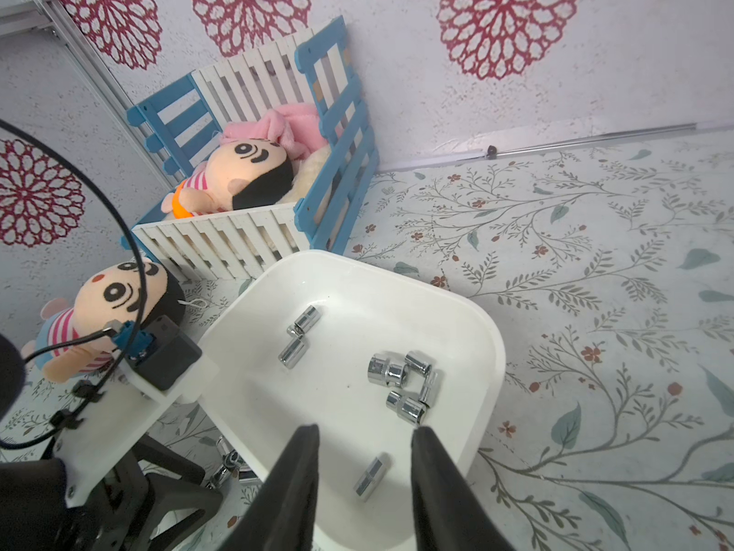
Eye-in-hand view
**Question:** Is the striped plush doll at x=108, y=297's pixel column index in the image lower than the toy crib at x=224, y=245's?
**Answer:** Yes.

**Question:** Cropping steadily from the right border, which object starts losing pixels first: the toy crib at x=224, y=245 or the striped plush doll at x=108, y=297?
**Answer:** The toy crib.

